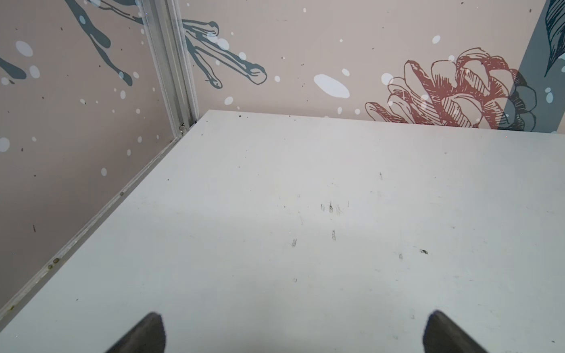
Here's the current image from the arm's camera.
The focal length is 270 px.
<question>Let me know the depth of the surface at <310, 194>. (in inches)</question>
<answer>~12.4in</answer>
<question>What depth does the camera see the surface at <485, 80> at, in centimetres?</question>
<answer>~40.9cm</answer>
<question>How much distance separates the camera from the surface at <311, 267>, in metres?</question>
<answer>~0.239m</answer>
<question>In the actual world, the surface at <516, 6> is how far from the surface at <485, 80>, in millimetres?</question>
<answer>~95mm</answer>
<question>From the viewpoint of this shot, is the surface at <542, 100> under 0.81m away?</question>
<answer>yes</answer>
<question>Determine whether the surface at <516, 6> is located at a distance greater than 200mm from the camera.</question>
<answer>yes</answer>
